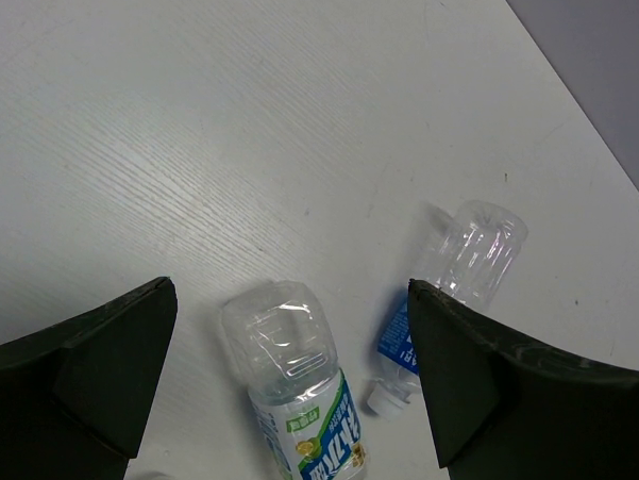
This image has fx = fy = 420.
How far from the camera would you say the point at (589,241) is?
Answer:
Estimated at 56.2 cm.
Tell me the depth offset from the point at (130,323) to the point at (30,63).
Answer:
Roughly 14.5 cm.
What is the distance between the camera and the point at (284,384)?
Answer:
Estimated at 27.5 cm.
Which one is closer up, the point at (40,279) or the point at (458,451)?
Answer:
The point at (458,451) is nearer.
How far is the point at (111,81) from where the picture was taken?
Answer:
Looks like 27.7 cm.
What is the distance between the point at (130,323) and the point at (589,241), measured point to point?
Answer:
Around 61.0 cm.
